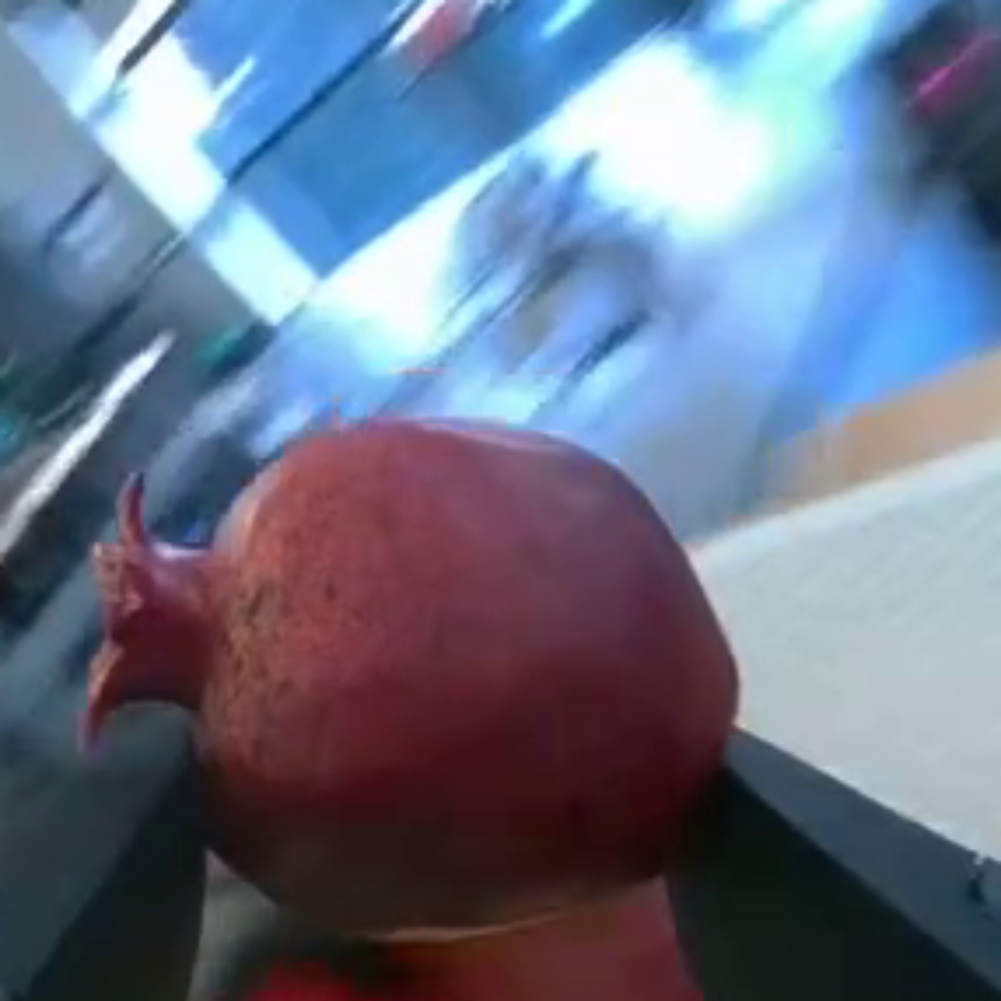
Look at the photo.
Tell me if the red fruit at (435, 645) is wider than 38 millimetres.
Yes.
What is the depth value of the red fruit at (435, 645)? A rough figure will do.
86 millimetres.
